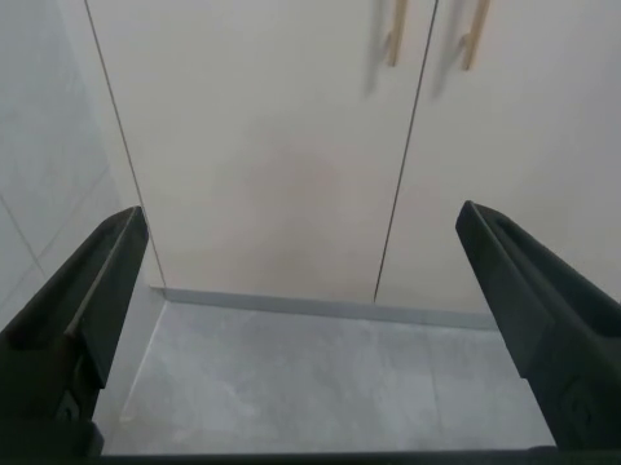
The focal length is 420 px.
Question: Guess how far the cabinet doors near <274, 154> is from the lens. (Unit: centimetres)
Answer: Roughly 59.9 centimetres from the viewpoint.

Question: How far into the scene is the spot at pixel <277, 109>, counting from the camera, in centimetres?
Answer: The camera is 55.5 centimetres from the spot at pixel <277, 109>.

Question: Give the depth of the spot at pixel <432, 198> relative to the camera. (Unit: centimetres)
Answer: Around 64.1 centimetres.

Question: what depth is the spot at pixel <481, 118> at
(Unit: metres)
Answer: Roughly 0.556 metres from the viewpoint.

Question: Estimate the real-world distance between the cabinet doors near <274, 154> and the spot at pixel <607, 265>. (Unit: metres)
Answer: Best guess: 0.567 metres.

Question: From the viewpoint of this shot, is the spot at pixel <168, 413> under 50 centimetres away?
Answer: no

